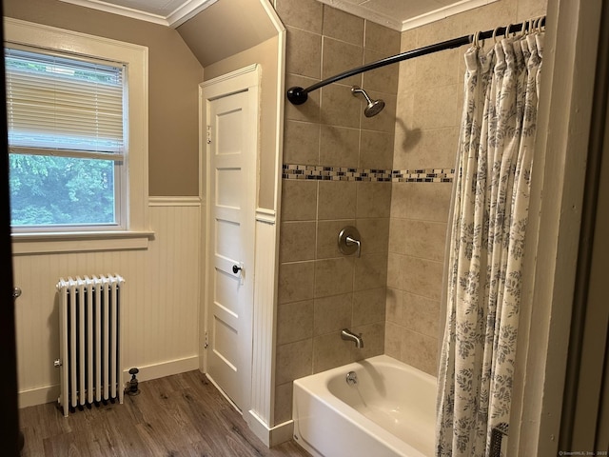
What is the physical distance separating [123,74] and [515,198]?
2.43 metres

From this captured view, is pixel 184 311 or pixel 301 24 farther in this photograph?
pixel 184 311

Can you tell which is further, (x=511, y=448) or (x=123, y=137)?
(x=123, y=137)

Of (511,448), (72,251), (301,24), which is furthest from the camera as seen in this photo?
(72,251)

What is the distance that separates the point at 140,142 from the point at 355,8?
5.15 feet

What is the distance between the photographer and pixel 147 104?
275 centimetres

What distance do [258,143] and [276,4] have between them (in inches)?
27.4

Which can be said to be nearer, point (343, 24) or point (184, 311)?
point (343, 24)

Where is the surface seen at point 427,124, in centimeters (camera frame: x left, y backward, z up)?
(-73, -247, 61)

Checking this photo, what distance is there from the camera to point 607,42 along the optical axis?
19.4 inches

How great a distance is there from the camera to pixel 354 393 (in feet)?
8.32

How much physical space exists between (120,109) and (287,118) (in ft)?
4.03

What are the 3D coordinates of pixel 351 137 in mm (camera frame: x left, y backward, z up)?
(-274, -2439, 530)

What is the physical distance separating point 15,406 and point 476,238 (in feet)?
4.70

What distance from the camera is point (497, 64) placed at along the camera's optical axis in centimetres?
144

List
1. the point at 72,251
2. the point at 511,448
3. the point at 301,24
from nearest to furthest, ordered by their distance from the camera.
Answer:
the point at 511,448, the point at 301,24, the point at 72,251

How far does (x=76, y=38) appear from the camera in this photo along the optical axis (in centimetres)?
249

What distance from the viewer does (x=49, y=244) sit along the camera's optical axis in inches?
99.2

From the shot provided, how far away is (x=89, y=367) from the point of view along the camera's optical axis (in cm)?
255

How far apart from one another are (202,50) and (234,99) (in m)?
0.53

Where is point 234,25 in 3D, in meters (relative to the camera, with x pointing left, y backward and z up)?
(0.39, -2.34, 1.14)

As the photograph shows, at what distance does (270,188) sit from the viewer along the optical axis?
2254mm

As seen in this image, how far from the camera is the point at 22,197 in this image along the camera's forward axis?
2.49m
